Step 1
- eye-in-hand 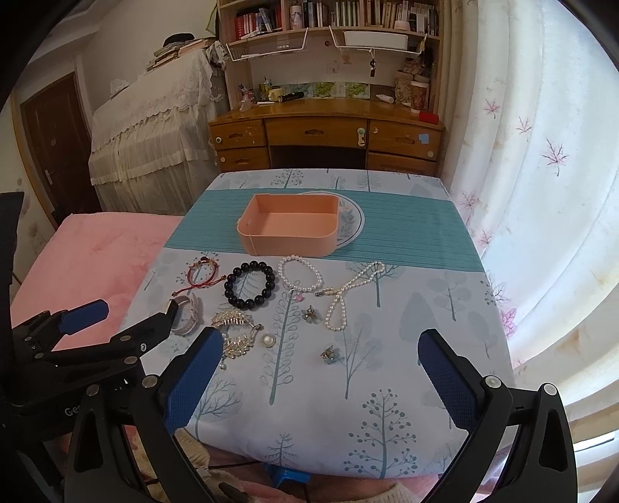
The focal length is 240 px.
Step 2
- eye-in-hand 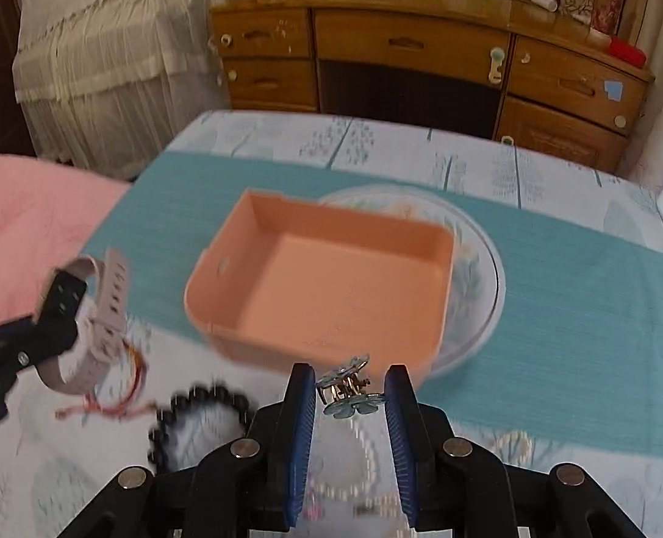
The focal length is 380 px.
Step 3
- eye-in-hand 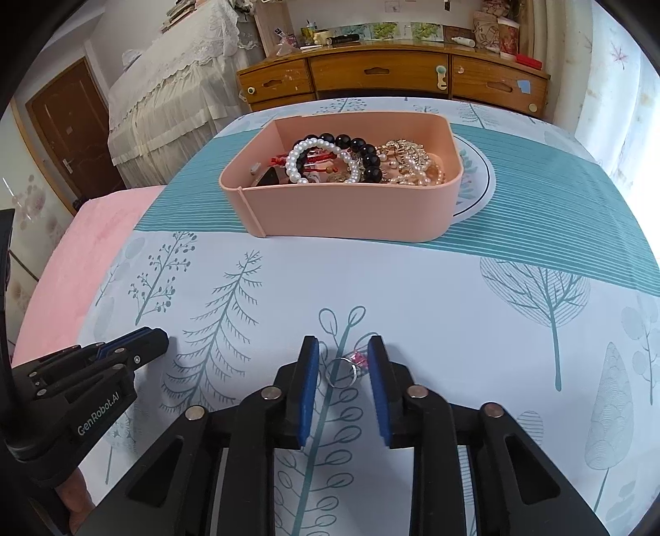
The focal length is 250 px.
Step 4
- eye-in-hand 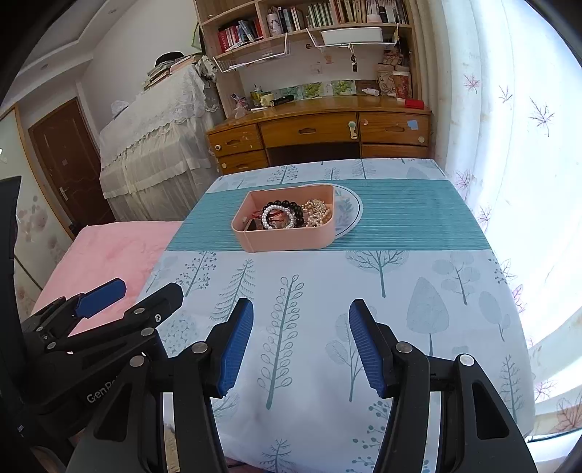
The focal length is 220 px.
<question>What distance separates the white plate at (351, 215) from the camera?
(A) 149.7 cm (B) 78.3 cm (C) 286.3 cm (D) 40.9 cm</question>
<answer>(D) 40.9 cm</answer>
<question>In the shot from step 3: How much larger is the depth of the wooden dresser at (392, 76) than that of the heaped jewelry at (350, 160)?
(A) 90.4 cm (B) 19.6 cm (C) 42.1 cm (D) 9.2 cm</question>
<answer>(C) 42.1 cm</answer>
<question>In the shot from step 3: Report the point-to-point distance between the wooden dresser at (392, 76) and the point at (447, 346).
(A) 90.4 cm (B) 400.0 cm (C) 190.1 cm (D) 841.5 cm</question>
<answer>(A) 90.4 cm</answer>
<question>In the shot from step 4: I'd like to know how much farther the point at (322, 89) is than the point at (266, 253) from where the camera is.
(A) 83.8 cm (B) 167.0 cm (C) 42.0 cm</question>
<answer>(A) 83.8 cm</answer>
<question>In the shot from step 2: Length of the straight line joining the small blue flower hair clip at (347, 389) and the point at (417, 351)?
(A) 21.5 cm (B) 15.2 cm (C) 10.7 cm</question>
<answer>(B) 15.2 cm</answer>
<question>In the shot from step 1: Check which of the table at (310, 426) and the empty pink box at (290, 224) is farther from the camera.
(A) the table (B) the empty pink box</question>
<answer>(B) the empty pink box</answer>
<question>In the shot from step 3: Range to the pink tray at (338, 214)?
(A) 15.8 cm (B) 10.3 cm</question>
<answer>(A) 15.8 cm</answer>
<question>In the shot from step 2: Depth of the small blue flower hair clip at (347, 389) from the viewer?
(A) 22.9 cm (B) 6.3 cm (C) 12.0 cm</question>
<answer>(C) 12.0 cm</answer>
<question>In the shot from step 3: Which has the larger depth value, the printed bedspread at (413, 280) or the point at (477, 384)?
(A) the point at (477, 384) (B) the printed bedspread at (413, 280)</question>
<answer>(B) the printed bedspread at (413, 280)</answer>
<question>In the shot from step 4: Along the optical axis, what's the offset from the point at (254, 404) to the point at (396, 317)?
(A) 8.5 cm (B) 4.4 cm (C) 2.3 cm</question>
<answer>(B) 4.4 cm</answer>
